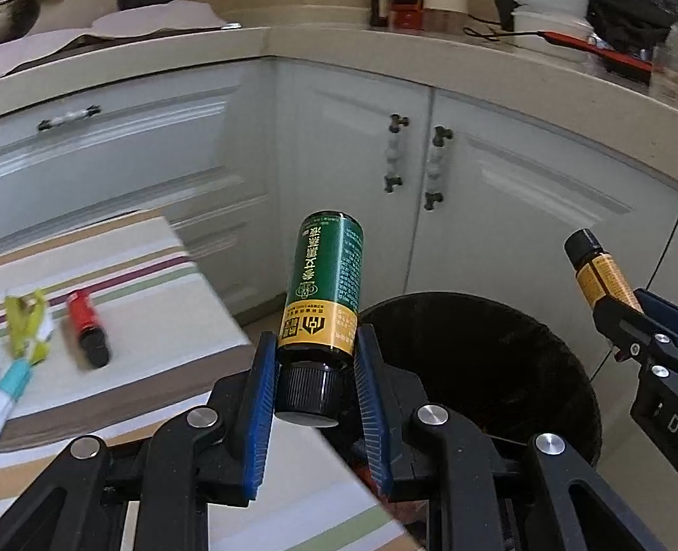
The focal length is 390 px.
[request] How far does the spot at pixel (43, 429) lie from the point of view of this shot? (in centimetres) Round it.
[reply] approximately 18 centimetres
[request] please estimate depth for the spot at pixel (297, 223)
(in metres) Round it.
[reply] approximately 0.87 metres
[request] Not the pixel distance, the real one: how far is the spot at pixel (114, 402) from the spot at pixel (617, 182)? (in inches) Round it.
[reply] approximately 18 inches
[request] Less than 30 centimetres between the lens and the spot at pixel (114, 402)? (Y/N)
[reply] Y
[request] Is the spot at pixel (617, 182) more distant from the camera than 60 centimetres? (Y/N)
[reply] N
